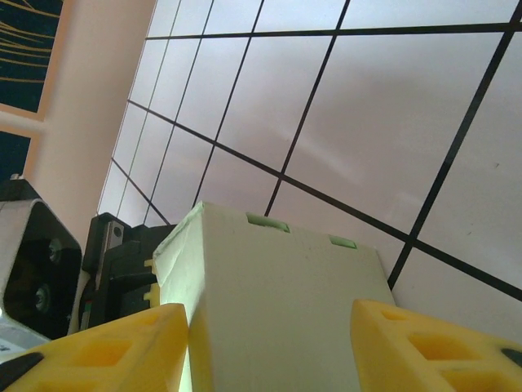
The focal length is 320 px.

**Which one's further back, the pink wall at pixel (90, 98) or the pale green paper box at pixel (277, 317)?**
the pink wall

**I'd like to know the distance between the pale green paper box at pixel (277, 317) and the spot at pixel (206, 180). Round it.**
22 cm

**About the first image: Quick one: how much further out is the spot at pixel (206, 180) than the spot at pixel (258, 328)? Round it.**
21 cm

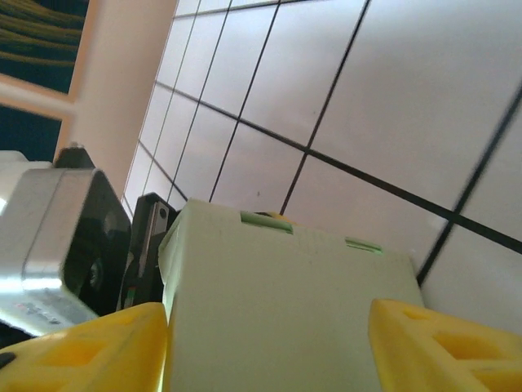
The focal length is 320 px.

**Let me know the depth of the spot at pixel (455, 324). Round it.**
7 cm

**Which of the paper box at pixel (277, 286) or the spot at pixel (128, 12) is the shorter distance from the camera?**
the paper box at pixel (277, 286)

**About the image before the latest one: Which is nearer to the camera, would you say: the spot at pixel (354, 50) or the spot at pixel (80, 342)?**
the spot at pixel (80, 342)

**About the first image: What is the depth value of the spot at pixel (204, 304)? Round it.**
9 cm

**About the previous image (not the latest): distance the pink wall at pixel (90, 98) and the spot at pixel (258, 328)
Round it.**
58 cm

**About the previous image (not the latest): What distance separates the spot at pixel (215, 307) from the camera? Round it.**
9 cm

